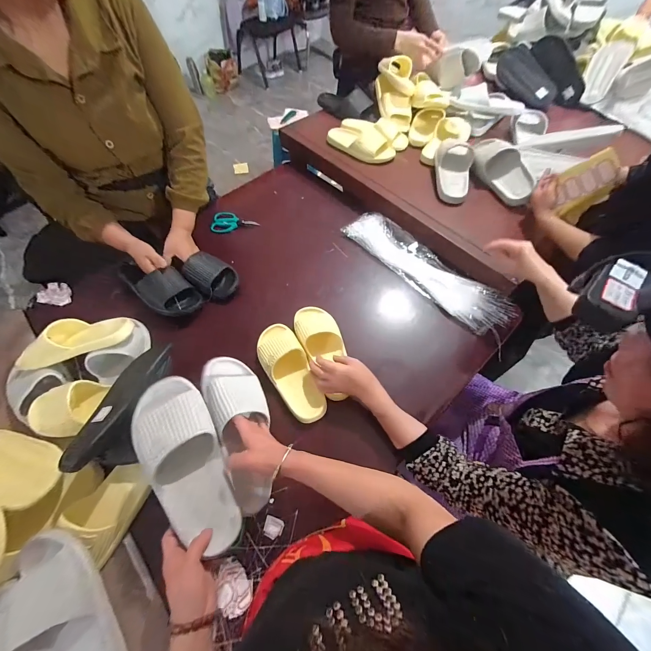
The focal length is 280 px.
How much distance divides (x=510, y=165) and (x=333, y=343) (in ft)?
2.47

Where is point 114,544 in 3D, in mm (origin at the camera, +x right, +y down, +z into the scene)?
(-375, 387, 504)

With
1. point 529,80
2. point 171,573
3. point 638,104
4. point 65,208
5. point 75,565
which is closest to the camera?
point 171,573

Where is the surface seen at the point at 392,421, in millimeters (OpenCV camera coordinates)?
(131, 188, 556)

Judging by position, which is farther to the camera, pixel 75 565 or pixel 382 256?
pixel 382 256

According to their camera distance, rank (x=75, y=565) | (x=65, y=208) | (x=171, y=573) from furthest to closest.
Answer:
(x=65, y=208), (x=75, y=565), (x=171, y=573)

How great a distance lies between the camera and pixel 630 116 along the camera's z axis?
0.99 meters

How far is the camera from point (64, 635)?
438 mm

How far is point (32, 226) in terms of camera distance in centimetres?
191.1

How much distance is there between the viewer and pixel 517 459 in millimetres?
514

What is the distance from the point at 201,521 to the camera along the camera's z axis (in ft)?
1.34

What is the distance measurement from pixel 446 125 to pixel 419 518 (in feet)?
3.87

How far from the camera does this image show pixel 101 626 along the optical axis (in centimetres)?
44.1

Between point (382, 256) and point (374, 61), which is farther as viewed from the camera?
point (374, 61)

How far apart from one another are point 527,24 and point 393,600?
188.7 centimetres

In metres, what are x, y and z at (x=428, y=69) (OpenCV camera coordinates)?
(0.397, -0.981, 1.091)

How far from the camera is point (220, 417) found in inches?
18.09

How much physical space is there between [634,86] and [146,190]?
184.4 centimetres

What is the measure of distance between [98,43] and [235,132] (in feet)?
6.37

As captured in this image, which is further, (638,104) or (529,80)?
(529,80)

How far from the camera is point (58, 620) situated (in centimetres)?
42.5

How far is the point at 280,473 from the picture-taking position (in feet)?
1.34

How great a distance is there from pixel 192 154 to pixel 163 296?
0.36 metres
